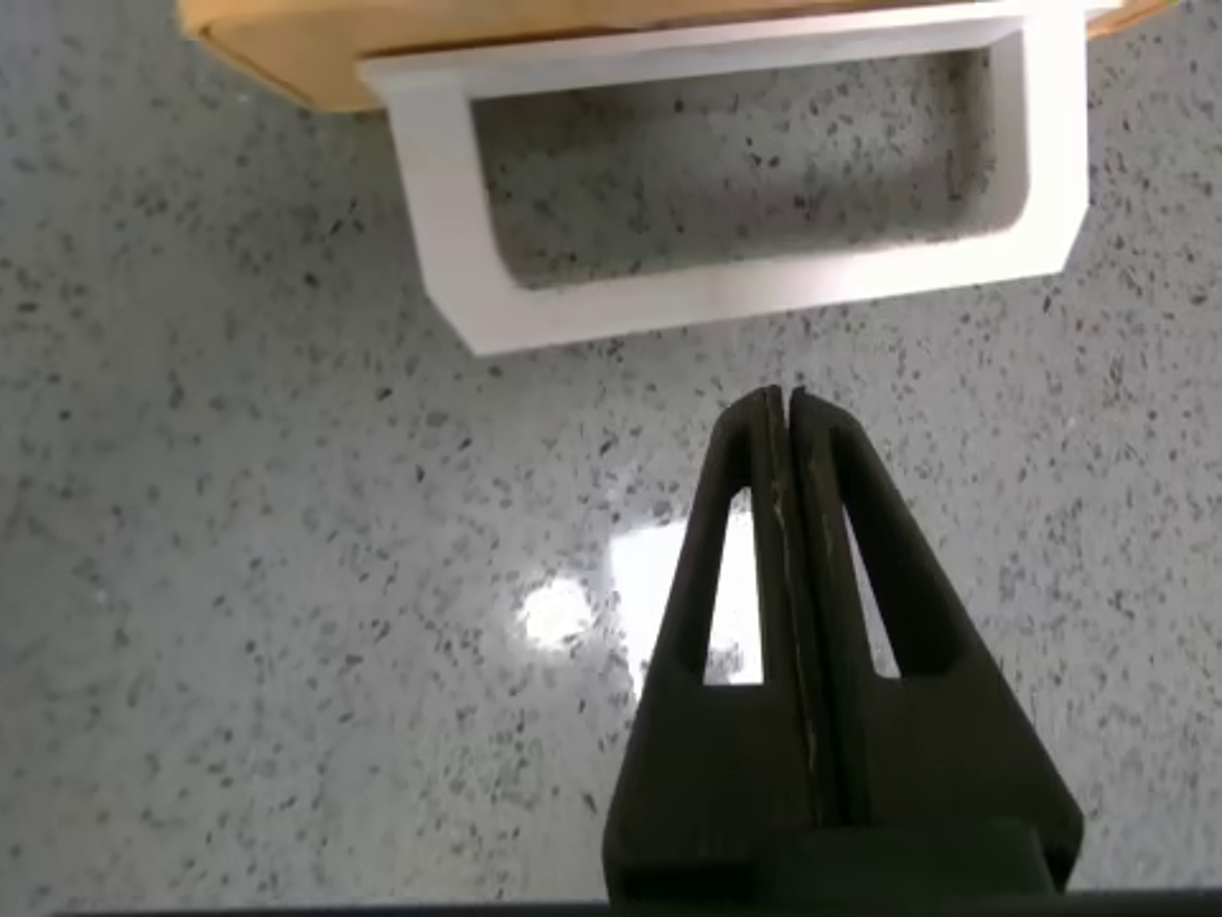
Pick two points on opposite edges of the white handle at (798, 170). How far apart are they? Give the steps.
Physical size ≈ 14.4 cm
Endpoints: (412, 208), (1086, 142)
Size in pixels = √((1086 - 412)² + (208 - 142)²) = 677 px
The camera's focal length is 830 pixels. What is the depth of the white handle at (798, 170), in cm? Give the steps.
Distance from the camera = focal length × physical size / size in pixels = 830 × 14.4 / 677 = 17.7 cm
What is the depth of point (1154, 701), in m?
0.271
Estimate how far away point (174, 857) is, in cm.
22.2
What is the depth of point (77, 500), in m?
0.199
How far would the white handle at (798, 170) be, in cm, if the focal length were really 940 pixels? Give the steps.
Distance from the camera = focal length × physical size / size in pixels = 940 × 14.4 / 677 = 20.0 cm
